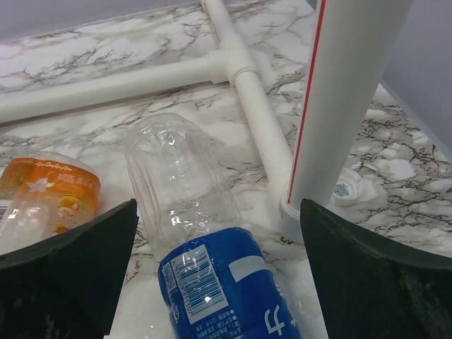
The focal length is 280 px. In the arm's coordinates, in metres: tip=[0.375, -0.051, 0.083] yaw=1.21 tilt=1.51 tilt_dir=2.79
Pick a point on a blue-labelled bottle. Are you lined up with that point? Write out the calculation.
Blue-labelled bottle: at (213, 283)
Spot straight below the gripper: (228, 254)
Offset right in the image: about -0.002 m
Offset up in the image: about -0.037 m
Image right, in the arm's axes = (cos(yaw), sin(yaw)) = (cos(1.21), sin(1.21)) = (0.353, 0.936)
Image up, in the arm's axes = (-sin(yaw), cos(yaw)) = (-0.936, 0.353)
Move = offset right * image right + offset up * image up = -0.002 * (0.353, 0.936) + (-0.037) * (-0.936, 0.353) = (0.034, -0.015) m
New position = tip + move = (0.375, -0.051) + (0.034, -0.015) = (0.409, -0.066) m
Distance to move = sqrt(0.034^2 + (-0.015)^2) = 0.037 m
Lined up (within 0.02 m)? 0.037 >= 0.02, so no
